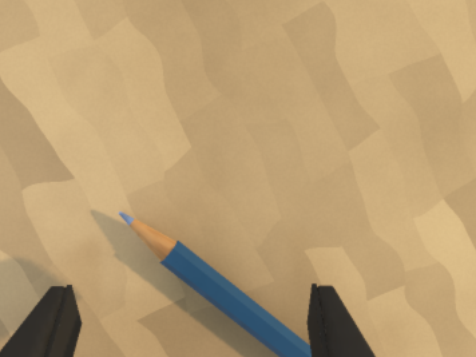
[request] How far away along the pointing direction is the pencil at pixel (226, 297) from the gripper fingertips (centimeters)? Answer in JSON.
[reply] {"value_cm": 2.0}
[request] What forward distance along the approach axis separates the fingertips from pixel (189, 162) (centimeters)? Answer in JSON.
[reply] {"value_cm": 4.8}
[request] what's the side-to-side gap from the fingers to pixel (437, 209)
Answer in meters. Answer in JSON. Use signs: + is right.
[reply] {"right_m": 0.077}
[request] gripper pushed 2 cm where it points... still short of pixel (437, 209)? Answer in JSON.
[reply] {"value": true}
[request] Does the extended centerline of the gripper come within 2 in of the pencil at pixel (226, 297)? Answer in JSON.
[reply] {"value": true}
